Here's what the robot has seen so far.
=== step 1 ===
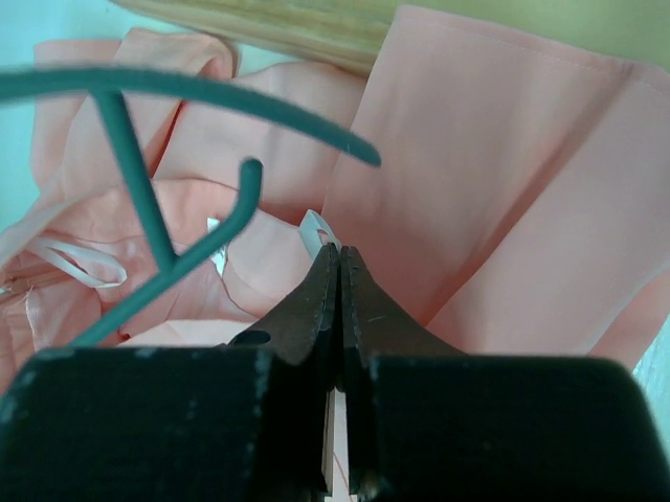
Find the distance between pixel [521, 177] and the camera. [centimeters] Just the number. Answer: 16.8
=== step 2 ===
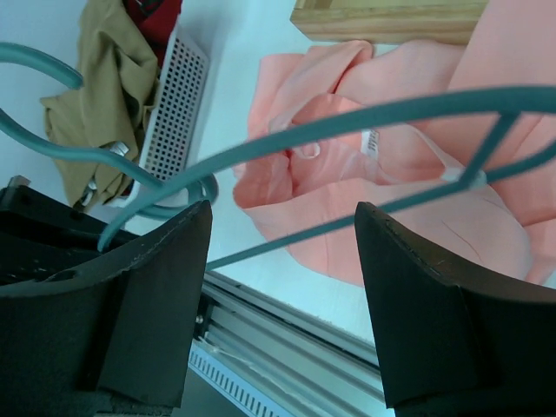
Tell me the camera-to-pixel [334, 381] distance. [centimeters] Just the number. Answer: 38.3
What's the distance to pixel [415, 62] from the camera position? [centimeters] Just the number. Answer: 36.2
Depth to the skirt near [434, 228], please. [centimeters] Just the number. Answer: 27.3
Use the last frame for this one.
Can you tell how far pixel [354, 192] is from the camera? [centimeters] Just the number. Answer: 36.0
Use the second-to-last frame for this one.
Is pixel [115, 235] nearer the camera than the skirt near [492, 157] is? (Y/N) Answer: N
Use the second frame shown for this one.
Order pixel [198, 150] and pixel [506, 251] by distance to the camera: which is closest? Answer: pixel [506, 251]
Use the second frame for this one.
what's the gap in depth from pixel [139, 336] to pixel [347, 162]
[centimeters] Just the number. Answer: 30.4
